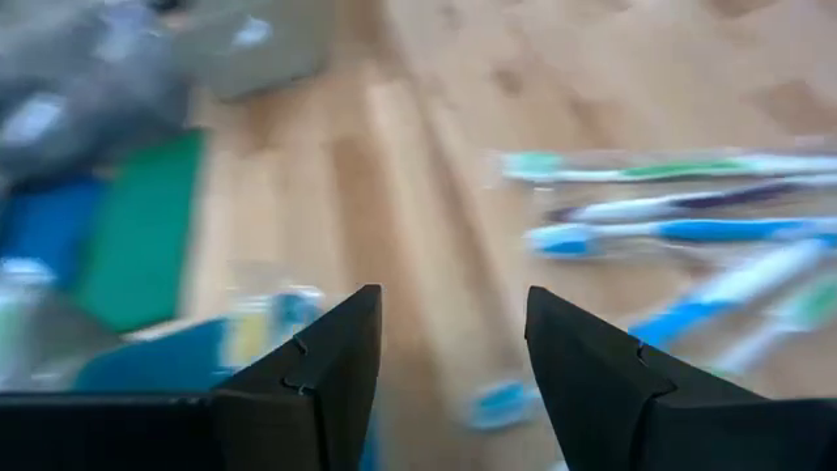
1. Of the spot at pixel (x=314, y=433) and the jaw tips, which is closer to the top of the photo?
The jaw tips.
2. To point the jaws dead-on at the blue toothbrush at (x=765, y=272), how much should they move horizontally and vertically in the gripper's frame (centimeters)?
15.2 centimeters to the right; 2.7 centimeters down.
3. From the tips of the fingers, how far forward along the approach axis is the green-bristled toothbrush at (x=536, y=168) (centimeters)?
Approximately 18.3 centimeters.
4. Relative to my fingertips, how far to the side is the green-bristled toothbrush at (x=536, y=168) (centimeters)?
6.6 centimeters to the right.
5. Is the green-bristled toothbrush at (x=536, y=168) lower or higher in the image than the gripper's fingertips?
Higher.
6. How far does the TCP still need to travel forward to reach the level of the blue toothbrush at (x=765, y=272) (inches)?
Approximately 3.3 inches.
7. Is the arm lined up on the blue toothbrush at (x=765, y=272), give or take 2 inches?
No.
